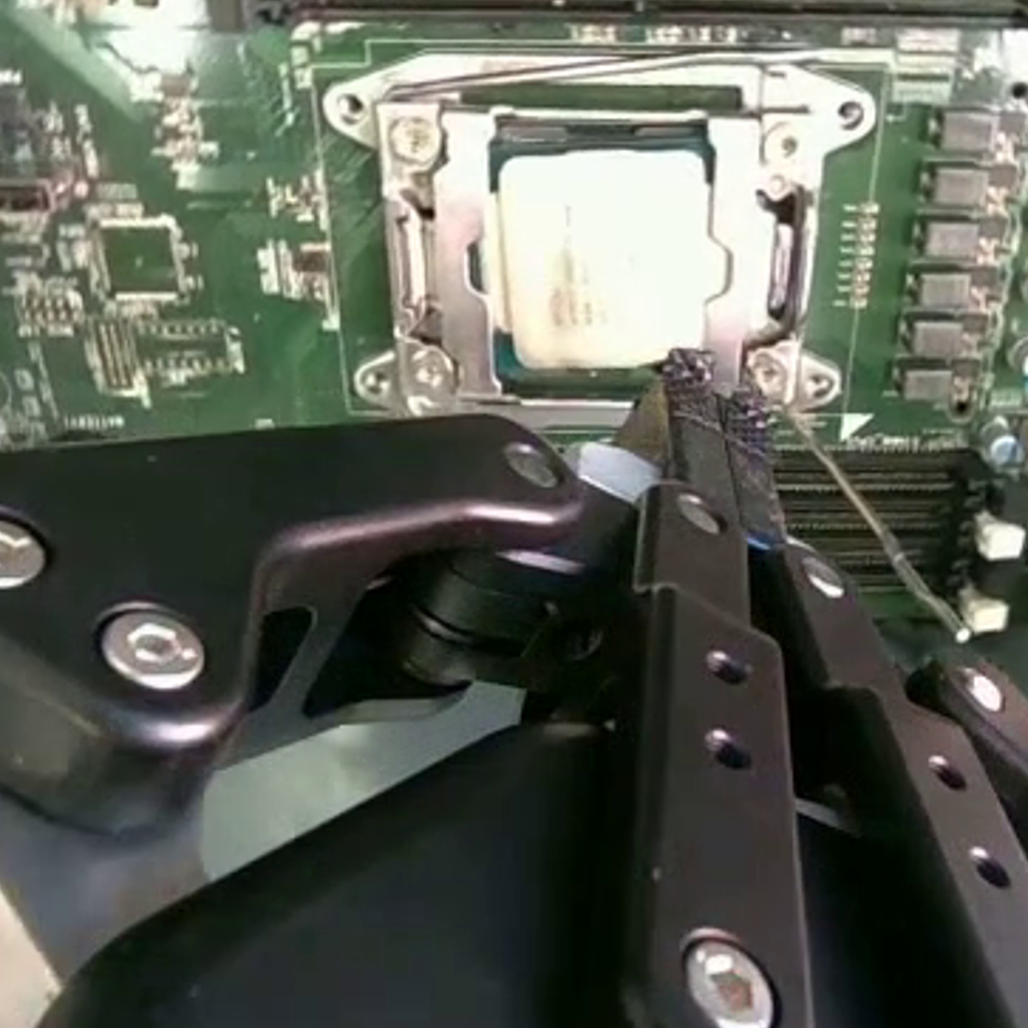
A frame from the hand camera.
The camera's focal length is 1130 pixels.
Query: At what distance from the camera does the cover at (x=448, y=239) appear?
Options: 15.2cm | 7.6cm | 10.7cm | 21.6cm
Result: 21.6cm
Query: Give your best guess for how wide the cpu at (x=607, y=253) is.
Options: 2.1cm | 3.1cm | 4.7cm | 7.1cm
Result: 4.7cm
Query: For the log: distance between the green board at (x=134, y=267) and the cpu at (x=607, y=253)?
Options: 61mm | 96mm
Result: 96mm
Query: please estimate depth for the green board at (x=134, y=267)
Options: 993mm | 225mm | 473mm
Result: 225mm
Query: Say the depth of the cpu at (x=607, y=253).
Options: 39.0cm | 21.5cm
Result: 21.5cm
